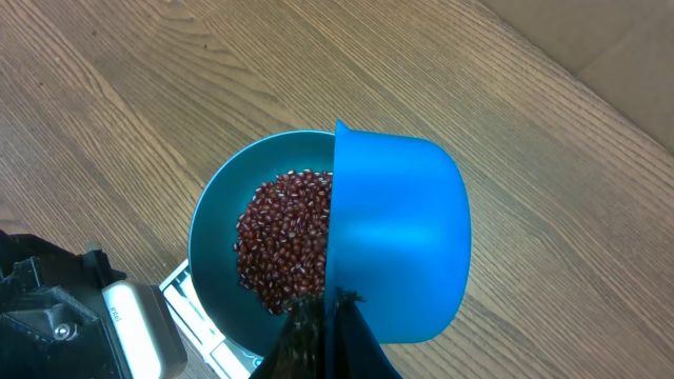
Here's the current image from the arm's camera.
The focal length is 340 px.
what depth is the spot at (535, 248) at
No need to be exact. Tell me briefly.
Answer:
Roughly 34 cm.
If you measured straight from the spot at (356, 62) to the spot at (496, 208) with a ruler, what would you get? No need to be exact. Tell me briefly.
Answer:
approx 22 cm
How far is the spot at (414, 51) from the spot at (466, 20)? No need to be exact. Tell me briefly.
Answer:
Roughly 7 cm.
